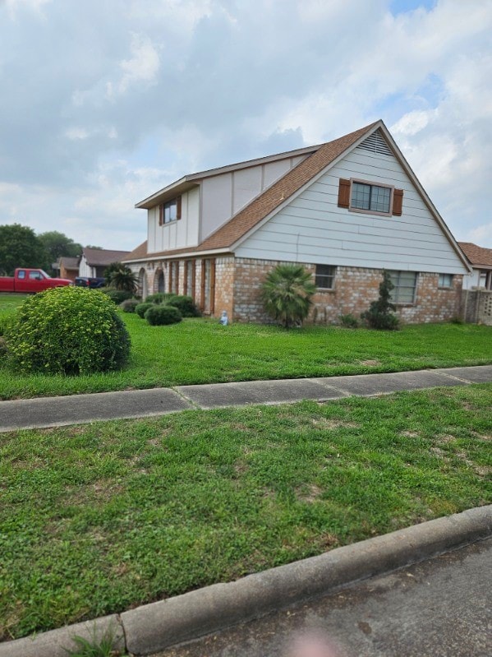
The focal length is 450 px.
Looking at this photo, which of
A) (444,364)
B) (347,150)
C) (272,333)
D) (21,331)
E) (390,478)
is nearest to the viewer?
(390,478)

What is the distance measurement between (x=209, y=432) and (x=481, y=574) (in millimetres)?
2598

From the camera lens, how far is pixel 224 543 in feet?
9.23

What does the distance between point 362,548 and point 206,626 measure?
1.09m

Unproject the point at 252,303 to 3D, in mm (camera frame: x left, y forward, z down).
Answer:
(-229, 15719, -858)

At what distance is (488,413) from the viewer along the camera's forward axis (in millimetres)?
5852

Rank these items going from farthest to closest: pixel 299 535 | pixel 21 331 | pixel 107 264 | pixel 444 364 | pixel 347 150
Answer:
pixel 107 264 → pixel 347 150 → pixel 444 364 → pixel 21 331 → pixel 299 535

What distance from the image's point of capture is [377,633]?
2.37 m

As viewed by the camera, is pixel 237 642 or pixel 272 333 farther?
pixel 272 333

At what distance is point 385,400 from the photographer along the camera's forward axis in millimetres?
6254

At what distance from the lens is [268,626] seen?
2.40 m

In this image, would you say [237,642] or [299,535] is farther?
[299,535]

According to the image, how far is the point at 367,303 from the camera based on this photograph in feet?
59.6

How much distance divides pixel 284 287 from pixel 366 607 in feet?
40.8

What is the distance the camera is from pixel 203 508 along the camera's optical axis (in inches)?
125

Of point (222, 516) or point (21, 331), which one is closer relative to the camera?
point (222, 516)

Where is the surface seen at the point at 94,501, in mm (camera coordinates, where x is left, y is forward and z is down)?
(1086, 3244, 1240)

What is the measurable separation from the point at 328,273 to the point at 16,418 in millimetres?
14086

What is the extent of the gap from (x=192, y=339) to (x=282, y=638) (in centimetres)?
892

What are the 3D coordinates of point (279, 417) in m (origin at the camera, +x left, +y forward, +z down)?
(-0.39, 5.28, 1.04)

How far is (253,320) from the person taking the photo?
51.8 feet

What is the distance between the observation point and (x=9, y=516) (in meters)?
3.00

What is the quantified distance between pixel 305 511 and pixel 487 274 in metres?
27.0
